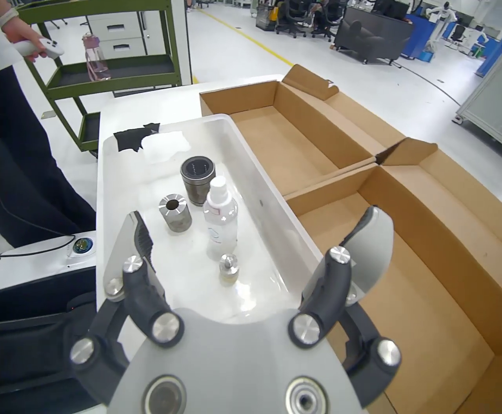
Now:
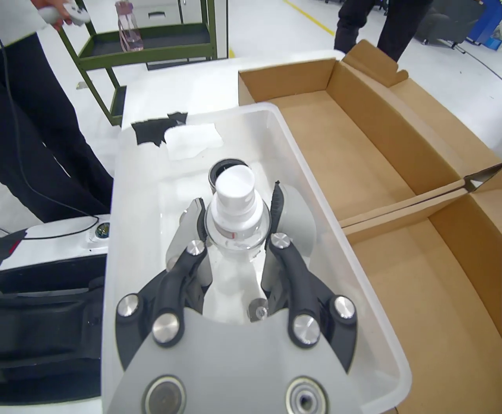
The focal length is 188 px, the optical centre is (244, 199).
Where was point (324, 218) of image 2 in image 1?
[266, 186]
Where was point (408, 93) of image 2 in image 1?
[341, 104]
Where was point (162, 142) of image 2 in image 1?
[140, 148]
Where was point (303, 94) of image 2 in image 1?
[255, 109]
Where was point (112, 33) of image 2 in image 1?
[78, 64]
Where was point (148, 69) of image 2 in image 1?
[115, 96]
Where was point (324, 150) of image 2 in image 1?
[274, 150]
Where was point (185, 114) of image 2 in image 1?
[157, 124]
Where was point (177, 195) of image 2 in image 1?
[154, 194]
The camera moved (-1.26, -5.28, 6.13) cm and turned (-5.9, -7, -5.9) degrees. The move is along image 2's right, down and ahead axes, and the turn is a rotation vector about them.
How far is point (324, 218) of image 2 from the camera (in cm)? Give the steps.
Same point in image 1: (266, 186)
Lens distortion: small
Corrected for the turn = (266, 186) rotated by (5.9, 7, 5.9) degrees = (292, 169)
Parallax in y = 169 - 218 = -49 px
Pixels from centre = 169 - 199 = -30 px
Depth = (focal length * move down - pixels from centre * move ahead) / parallax = (188 * (-5.28) - (-30) * 6.13) / (-49) = (-992.64 - (-183.9)) / (-49) = -808.74 / (-49) = 16.5 cm
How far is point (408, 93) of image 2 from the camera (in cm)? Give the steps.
Same point in image 1: (341, 104)
Lens distortion: too large to triangulate
Depth by eye ≈ 41.9 cm
